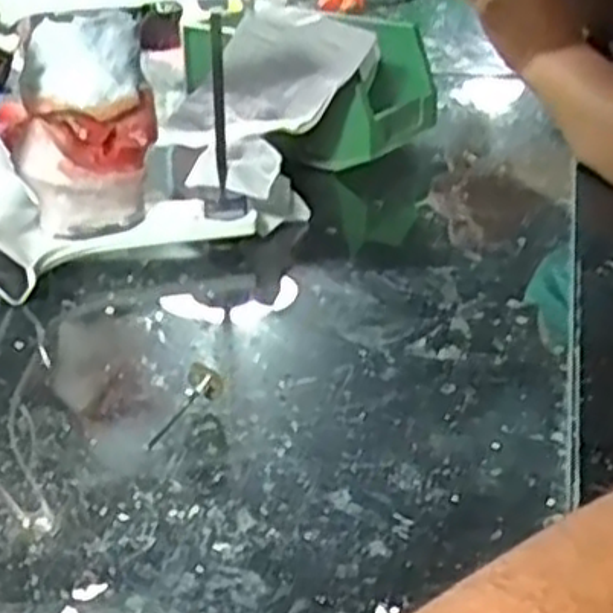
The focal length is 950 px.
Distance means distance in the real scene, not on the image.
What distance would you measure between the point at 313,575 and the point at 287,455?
0.073 m

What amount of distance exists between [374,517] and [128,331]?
19.0 centimetres

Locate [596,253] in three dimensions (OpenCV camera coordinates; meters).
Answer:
(0.229, -0.041, 0.764)

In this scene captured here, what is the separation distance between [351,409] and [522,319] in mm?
126

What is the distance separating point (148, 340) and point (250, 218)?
12.5cm

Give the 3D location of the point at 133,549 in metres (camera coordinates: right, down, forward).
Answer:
(-0.063, 0.089, 0.338)

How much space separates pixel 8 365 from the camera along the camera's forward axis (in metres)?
0.455

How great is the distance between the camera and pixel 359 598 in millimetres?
316

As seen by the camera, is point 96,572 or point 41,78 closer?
point 96,572

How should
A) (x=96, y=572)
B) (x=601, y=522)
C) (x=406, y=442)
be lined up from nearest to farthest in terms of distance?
(x=601, y=522) < (x=96, y=572) < (x=406, y=442)

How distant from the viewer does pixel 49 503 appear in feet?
1.173

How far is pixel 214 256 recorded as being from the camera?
574 millimetres

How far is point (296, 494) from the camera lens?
36.8cm

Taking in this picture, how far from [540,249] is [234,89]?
256mm

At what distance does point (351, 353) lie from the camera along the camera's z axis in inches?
18.54

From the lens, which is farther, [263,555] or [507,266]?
[507,266]

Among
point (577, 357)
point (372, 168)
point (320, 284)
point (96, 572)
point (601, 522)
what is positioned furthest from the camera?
point (372, 168)

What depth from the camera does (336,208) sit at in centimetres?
72.4

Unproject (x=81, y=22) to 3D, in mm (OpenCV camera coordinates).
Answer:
(-112, -141, 483)

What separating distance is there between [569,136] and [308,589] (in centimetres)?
52.7

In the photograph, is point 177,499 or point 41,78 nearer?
point 177,499

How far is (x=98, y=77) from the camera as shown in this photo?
0.494 m

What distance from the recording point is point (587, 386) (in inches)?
17.55
